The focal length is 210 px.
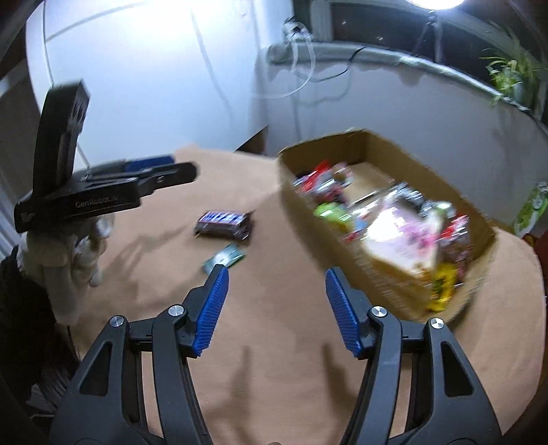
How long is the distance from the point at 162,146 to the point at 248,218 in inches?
12.89

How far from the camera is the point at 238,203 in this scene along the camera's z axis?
294 millimetres

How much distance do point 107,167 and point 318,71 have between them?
62.9cm

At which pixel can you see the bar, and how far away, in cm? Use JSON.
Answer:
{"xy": [223, 224], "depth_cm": 24.5}

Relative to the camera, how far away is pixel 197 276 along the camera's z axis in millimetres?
220

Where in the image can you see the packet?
[223,259]

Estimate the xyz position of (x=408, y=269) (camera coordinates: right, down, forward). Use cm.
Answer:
(11.7, 4.8, 15.6)

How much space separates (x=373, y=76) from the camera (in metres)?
0.47

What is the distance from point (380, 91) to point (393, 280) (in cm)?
57.0

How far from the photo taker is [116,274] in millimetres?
224

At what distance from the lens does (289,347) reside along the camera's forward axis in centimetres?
16.2

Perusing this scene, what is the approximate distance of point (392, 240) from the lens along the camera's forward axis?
0.584 ft

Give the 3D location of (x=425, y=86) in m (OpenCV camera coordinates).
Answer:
(0.422, -0.365, 0.395)

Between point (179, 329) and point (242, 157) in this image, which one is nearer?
point (179, 329)

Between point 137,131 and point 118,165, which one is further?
point 137,131

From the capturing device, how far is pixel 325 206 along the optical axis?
193 millimetres

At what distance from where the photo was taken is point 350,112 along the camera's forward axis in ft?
1.92

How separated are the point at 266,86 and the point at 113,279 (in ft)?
2.41

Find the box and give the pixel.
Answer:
[301,212]

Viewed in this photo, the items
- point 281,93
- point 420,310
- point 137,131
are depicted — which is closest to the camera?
point 420,310
